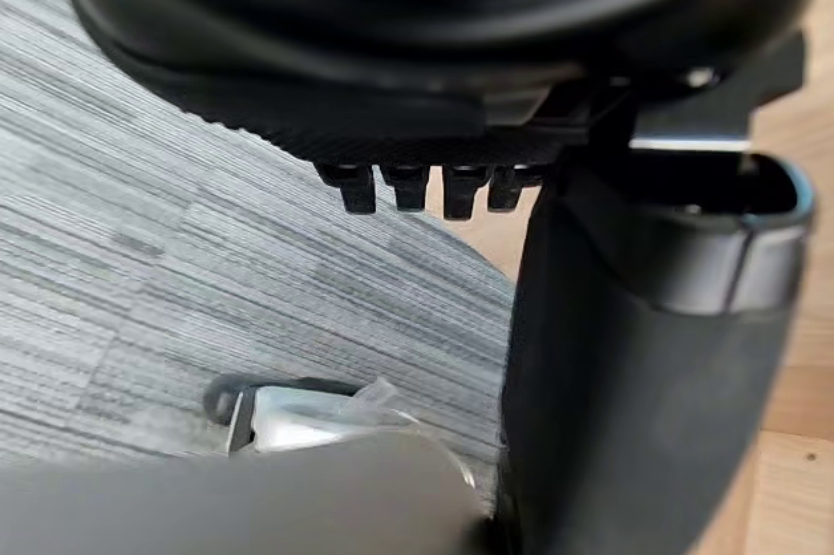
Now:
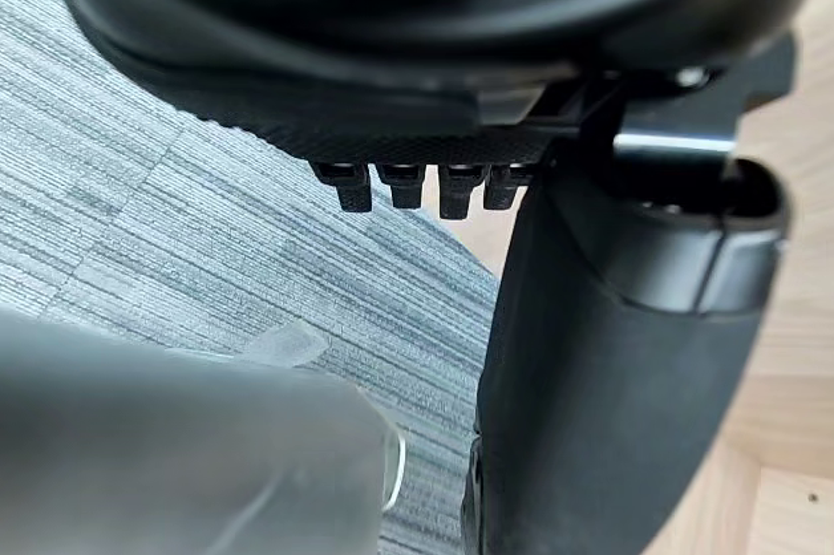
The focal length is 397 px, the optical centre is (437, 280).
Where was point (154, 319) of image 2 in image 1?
[207, 351]
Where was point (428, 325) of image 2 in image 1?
[452, 330]
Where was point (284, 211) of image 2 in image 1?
[313, 236]
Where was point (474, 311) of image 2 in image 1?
[493, 312]
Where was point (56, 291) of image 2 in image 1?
[114, 334]
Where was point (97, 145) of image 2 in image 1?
[133, 190]
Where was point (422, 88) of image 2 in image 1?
on the gripper
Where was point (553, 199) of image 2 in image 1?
on the gripper
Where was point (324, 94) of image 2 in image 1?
on the gripper
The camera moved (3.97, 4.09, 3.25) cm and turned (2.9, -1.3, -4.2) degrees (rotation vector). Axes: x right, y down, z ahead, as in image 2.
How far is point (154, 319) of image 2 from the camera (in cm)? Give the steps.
Same point in image 1: (207, 351)
Lens distortion: small
With the camera's turn undone = (207, 351) rotated by (-2.9, 1.3, 4.2) degrees = (212, 354)
Shift in x = 212 − 154 = 58 px
Pixels from centre = 212 − 437 = -225 px
Depth = (focal length × move right − pixels from centre × move ahead) / shift = (397 × 3.97 − (-225) × 3.25) / 58 = (1576.09 − (-731.25)) / 58 = 2307.34 / 58 = 39.8 cm
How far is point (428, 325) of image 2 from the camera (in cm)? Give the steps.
Same point in image 1: (452, 330)
Lens distortion: small
With the camera's turn undone = (452, 330) rotated by (-2.9, 1.3, 4.2) degrees = (457, 352)
Shift in x = 457 − 428 = 29 px
Pixels from centre = 457 − 437 = 20 px
Depth = (focal length × move right − pixels from centre × move ahead) / shift = (397 × 3.97 − 20 × 3.25) / 29 = (1576.09 − 65) / 29 = 1511.09 / 29 = 52.1 cm
